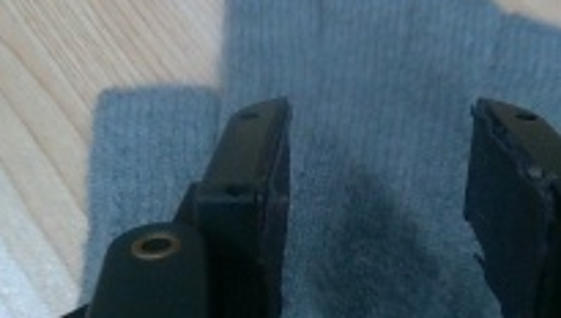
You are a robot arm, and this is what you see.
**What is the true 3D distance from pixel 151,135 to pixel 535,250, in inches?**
Close to 3.3 in.

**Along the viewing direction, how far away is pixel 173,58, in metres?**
Its depth is about 0.154 m.

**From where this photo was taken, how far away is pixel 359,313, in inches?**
The camera is 4.0 in from pixel 359,313.

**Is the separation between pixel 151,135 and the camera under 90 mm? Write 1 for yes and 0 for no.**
0

